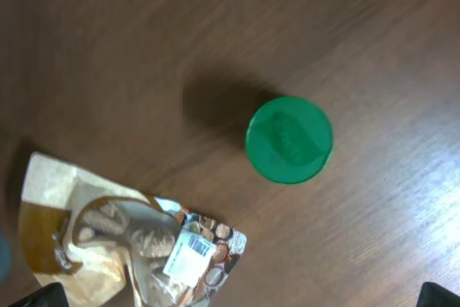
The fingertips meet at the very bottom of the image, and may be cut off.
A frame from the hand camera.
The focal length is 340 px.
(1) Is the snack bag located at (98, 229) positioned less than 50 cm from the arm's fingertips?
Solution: Yes
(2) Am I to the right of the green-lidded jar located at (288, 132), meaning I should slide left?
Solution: No
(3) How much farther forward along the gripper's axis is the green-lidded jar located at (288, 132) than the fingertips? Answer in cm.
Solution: 16.8 cm
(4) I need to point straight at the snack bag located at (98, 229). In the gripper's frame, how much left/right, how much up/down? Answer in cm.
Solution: Left 14.1 cm, down 10.5 cm
